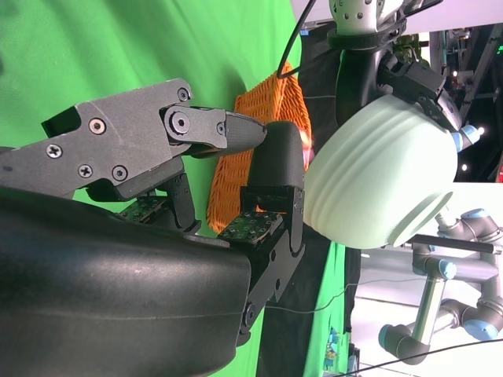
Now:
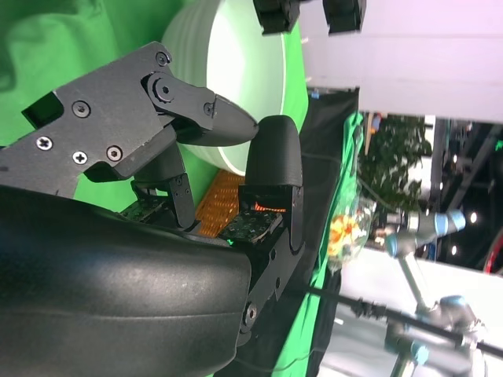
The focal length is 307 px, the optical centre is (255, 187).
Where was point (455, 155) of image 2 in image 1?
[455, 70]
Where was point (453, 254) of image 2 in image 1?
[464, 170]
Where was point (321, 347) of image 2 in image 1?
[354, 281]
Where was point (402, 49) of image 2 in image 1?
out of view
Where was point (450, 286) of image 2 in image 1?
[468, 201]
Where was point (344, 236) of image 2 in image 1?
hidden
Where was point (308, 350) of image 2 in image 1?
[343, 286]
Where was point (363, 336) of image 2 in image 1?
[390, 264]
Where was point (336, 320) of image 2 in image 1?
[363, 254]
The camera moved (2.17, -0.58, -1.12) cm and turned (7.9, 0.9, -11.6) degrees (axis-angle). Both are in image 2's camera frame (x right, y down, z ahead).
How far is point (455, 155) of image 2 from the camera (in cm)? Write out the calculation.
Same point in image 1: (455, 70)
Lens distortion: small
Without the rotation = (455, 70) rotated by (-7.9, -0.9, 11.6) degrees = (456, 157)
Shift in y = 157 - 155 = 2 px, too small to triangulate
Depth by eye ≈ 562.6 cm
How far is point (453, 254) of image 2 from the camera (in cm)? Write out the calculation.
Same point in image 1: (464, 170)
Lens distortion: small
Without the rotation = (464, 170) rotated by (-7.9, -0.9, 11.6) degrees = (454, 254)
Shift in x = 454 - 453 = 1 px, too small to triangulate
Depth by eye ≈ 515.0 cm
